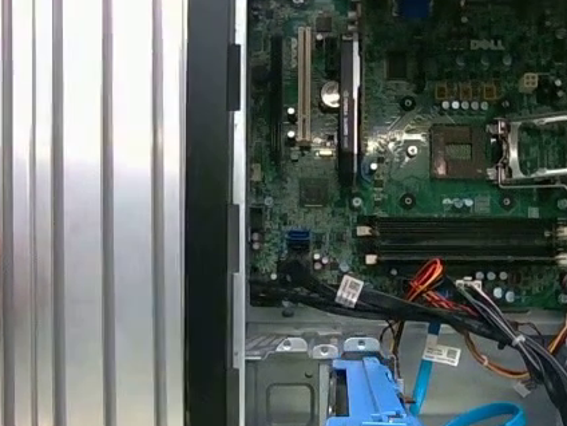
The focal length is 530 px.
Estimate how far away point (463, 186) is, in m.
0.40
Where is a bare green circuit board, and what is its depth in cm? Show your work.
Location: (472, 63)
Opposite edges: (403, 282), (414, 18)
Size in the image = √((414 − 403)² + (282 − 18)²) = 264 px
True size ≈ 20.2 cm
Depth = focal length × true size ÷ size in the image = 530 × 20.2 ÷ 264 = 40.6 cm
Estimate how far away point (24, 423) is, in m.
0.41
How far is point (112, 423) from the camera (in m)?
0.41
